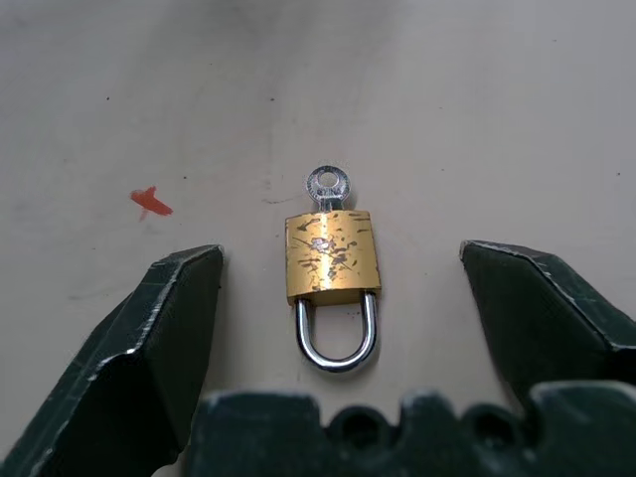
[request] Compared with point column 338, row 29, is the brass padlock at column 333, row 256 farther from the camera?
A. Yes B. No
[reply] B
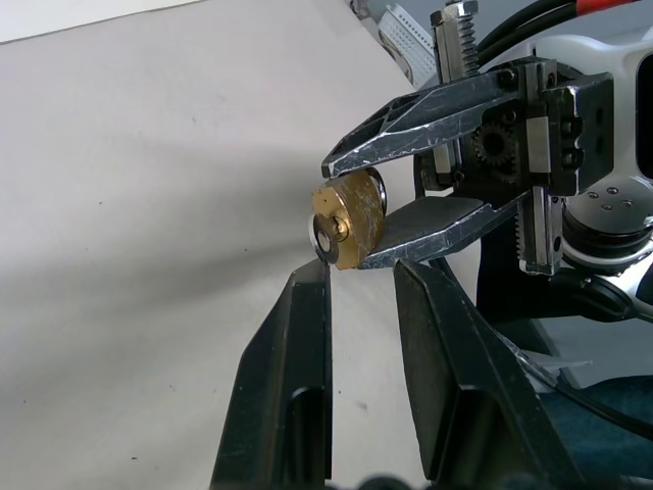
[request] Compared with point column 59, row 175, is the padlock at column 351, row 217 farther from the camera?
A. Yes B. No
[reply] B
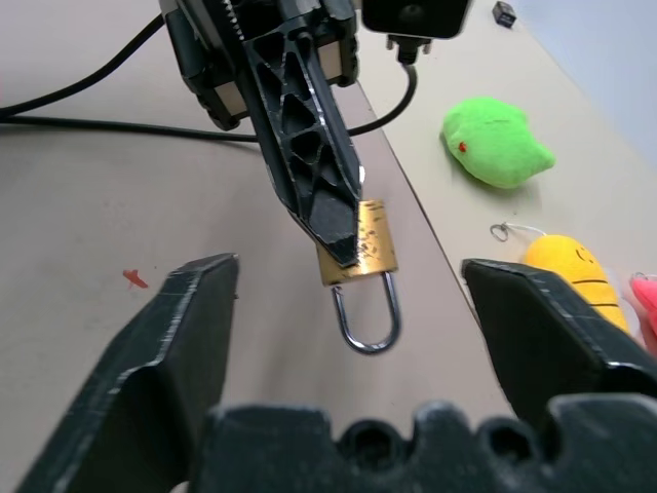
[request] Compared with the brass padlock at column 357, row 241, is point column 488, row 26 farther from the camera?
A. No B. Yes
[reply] B
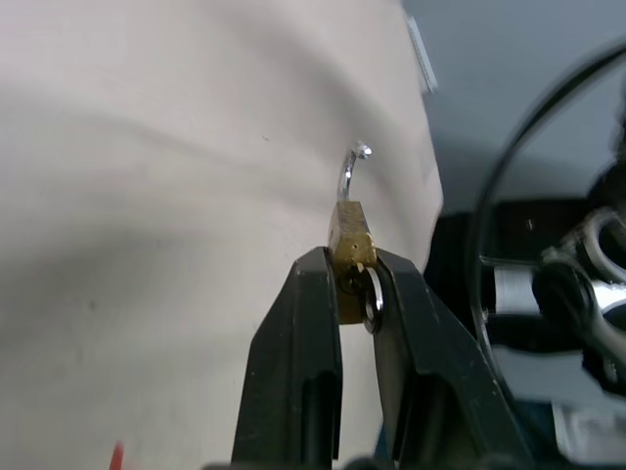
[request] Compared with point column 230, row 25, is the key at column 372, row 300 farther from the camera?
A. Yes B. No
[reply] B
